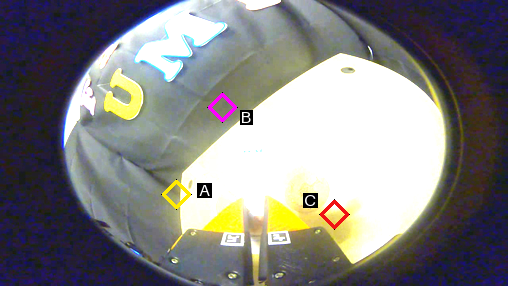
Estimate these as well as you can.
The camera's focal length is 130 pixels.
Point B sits fifty-seven centimetres from the camera.
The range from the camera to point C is eighteen centimetres.
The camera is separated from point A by eighty-eight centimetres.
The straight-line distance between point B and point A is ninety-two centimetres.
